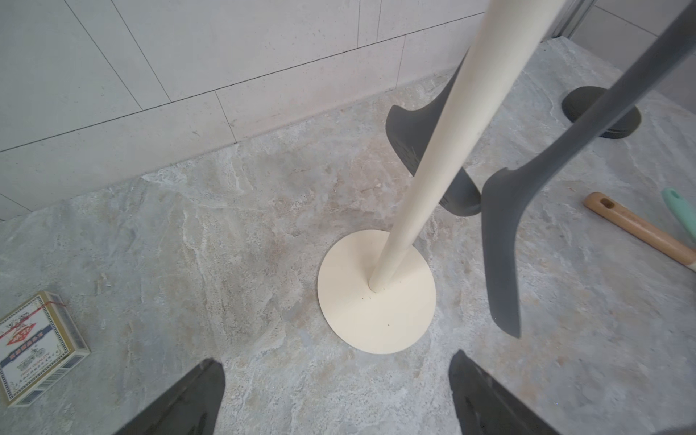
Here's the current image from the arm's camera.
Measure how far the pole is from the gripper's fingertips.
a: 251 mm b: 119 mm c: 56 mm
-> b
